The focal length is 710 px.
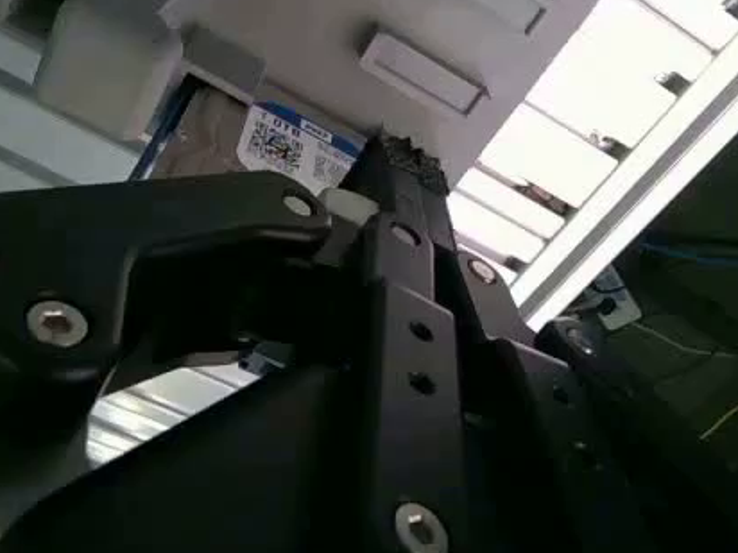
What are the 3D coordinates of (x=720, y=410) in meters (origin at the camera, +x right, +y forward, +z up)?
(0.779, 1.612, -0.296)

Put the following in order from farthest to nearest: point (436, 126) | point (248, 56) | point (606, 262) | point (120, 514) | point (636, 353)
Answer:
point (636, 353) → point (606, 262) → point (436, 126) → point (248, 56) → point (120, 514)

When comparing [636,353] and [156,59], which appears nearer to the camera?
[156,59]

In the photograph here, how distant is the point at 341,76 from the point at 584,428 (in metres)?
0.25

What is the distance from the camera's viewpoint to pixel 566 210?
368 mm

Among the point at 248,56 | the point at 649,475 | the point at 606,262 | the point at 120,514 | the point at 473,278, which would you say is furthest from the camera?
the point at 606,262

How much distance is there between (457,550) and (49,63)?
0.503 ft

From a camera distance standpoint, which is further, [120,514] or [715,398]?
[715,398]

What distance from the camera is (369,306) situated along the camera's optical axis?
96 mm

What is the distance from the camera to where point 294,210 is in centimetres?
11.0

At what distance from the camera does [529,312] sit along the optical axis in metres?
0.41

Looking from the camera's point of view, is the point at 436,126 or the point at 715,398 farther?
the point at 715,398

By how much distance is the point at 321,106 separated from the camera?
1.040 feet

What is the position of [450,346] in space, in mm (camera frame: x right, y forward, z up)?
(11, 95, -9)

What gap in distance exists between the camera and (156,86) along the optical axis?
173mm

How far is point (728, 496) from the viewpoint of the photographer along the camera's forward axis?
9.9 cm

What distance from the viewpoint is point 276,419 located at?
81mm

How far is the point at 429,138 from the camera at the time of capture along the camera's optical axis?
12.92 inches

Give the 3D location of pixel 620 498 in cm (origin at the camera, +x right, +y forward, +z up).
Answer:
(2.8, 8.2, -2.5)

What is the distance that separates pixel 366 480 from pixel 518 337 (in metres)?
0.06

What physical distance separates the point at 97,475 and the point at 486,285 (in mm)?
76

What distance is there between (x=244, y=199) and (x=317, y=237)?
1.2cm

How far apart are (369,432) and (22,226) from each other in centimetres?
4.5
